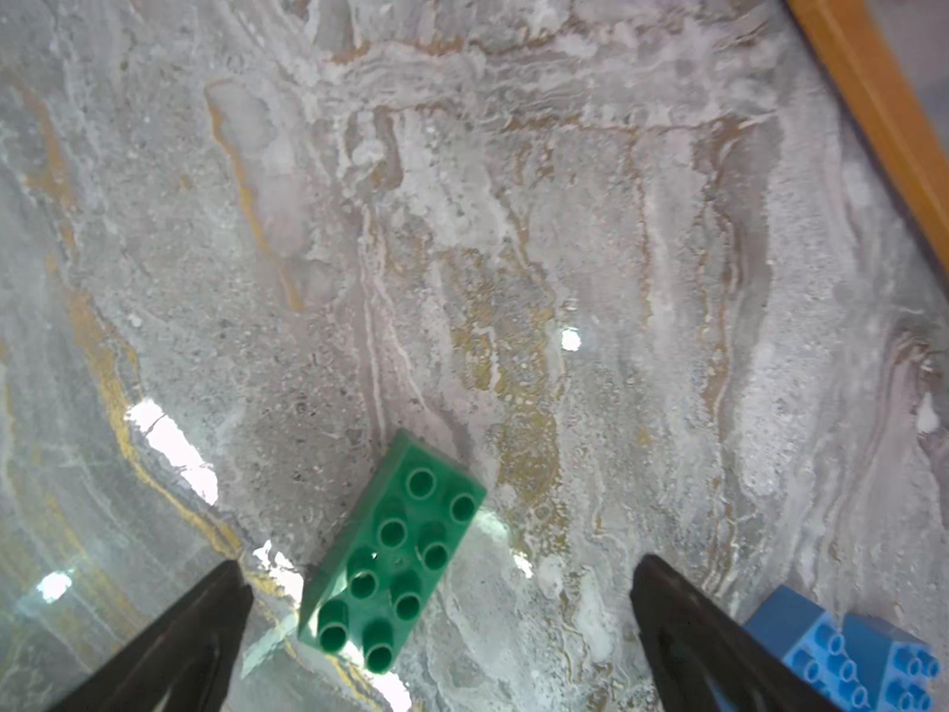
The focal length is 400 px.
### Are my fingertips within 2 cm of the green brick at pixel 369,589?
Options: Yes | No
No

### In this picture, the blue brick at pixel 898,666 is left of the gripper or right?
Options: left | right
right

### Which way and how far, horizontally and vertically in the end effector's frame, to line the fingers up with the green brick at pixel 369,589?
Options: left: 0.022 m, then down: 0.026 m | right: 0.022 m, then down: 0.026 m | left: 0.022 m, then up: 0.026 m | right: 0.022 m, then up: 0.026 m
left: 0.022 m, then down: 0.026 m

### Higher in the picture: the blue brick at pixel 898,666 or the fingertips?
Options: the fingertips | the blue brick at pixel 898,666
the fingertips

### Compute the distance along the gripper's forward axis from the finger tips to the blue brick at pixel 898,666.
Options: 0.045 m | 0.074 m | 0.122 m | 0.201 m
0.045 m

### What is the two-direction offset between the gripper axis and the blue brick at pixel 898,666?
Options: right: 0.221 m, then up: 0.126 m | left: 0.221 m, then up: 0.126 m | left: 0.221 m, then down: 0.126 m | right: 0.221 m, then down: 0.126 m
right: 0.221 m, then down: 0.126 m

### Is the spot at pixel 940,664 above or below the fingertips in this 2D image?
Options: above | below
below

